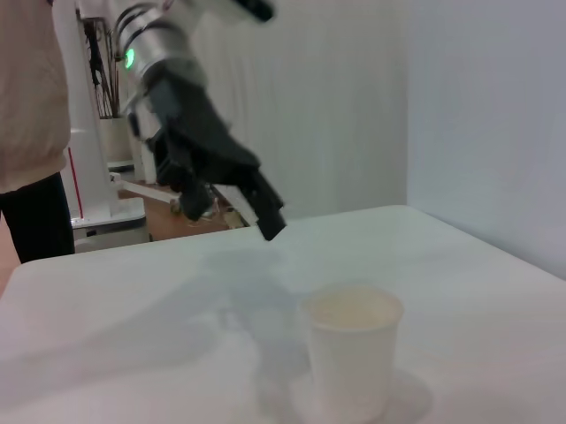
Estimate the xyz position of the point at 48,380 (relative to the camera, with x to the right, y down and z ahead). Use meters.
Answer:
(-0.205, 0.142, 0.461)

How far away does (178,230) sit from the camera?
2576 millimetres

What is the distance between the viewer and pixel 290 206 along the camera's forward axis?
184.5 cm

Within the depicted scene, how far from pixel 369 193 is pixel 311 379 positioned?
0.893 metres

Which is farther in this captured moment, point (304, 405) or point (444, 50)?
point (444, 50)

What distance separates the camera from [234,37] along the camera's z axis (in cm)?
208.6

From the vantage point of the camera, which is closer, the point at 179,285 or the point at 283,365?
the point at 283,365

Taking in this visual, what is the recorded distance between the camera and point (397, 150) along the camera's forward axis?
1.153 metres

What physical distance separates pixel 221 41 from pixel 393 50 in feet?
4.340

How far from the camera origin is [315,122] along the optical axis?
5.024 feet

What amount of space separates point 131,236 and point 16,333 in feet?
5.972

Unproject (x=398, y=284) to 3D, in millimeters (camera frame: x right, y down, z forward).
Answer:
(123, 80, 602)

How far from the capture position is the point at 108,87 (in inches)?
130.95

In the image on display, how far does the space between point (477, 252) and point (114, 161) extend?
3.333 m

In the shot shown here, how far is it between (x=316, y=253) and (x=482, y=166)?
0.777 feet

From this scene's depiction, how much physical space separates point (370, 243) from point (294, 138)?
1.015m

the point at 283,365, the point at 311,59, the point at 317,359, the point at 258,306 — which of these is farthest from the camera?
the point at 311,59

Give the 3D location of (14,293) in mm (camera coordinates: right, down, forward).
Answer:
(-320, 94, 632)

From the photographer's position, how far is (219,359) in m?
0.480

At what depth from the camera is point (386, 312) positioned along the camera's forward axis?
0.406 meters

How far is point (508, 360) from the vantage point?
1.495 feet

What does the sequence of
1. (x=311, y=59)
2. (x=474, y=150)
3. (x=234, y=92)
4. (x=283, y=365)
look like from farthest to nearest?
(x=234, y=92), (x=311, y=59), (x=474, y=150), (x=283, y=365)

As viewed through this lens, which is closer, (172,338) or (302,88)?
(172,338)
